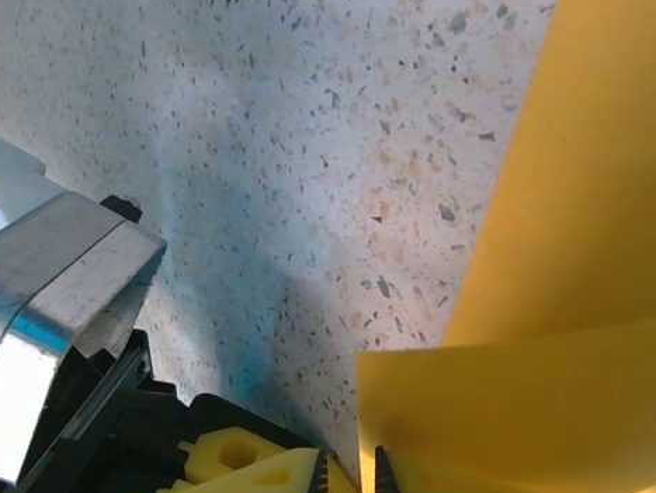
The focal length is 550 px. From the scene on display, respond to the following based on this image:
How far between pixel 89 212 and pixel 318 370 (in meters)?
0.077

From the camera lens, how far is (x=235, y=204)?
175 mm

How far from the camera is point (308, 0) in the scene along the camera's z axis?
0.130 m

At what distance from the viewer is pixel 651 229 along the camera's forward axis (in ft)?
0.259

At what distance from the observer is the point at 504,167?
98 mm

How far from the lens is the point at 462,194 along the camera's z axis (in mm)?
106

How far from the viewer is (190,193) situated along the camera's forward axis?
0.198m

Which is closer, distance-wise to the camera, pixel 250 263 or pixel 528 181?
pixel 528 181

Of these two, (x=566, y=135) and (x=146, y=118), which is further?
(x=146, y=118)

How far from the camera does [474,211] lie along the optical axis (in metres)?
0.105

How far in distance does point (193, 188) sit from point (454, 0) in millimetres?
121

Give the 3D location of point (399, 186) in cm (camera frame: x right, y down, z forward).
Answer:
(1.5, -1.3, 11.9)

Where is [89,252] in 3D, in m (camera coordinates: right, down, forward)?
(-0.044, 0.001, 0.103)

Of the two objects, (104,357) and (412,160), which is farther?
(104,357)

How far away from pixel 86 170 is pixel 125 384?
155mm

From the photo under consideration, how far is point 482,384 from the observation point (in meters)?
0.086

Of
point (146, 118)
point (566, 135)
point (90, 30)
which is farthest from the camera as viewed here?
point (90, 30)

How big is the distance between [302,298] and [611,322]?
87 millimetres

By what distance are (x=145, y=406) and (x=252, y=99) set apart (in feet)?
0.294

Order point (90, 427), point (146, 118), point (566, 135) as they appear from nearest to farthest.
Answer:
point (566, 135) < point (90, 427) < point (146, 118)

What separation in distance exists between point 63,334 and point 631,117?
3.67 inches

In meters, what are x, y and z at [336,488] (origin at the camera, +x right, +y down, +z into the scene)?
(0.002, 0.068, 0.151)

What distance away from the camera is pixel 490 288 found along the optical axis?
0.344 ft
